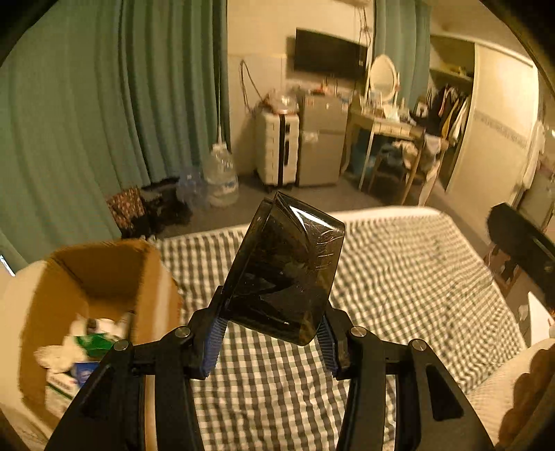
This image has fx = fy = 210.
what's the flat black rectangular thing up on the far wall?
it looks like a wall-mounted tv with its screen off.
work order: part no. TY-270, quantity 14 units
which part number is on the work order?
it's TY-270
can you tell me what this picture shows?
a black gripper holds a shiny dark container over a bed with a checked cover, with an open cardboard box to the left and a tv, curtains and a small fridge in the background.
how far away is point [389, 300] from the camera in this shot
Around 345 mm
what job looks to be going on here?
it looks like a dark plastic container is being picked up and moved, maybe into or out of the box beside it.
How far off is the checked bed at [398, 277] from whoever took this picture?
Around 381 mm
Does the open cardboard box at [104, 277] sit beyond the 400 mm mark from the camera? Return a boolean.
False
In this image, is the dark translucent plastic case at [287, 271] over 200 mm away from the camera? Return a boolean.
False
